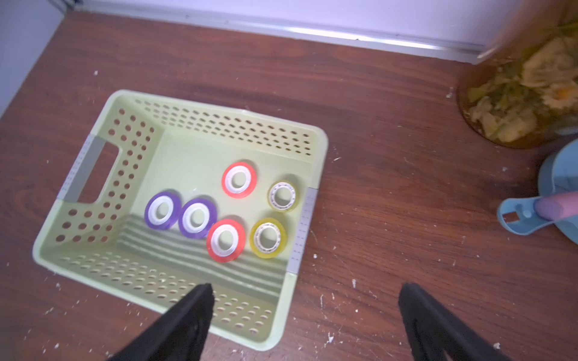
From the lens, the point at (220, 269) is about 28 cm away.
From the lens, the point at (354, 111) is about 33 cm away.
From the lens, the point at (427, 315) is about 8 cm away.
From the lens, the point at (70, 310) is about 29 cm away.
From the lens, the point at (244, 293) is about 27 cm away.
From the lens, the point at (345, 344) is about 25 cm away.
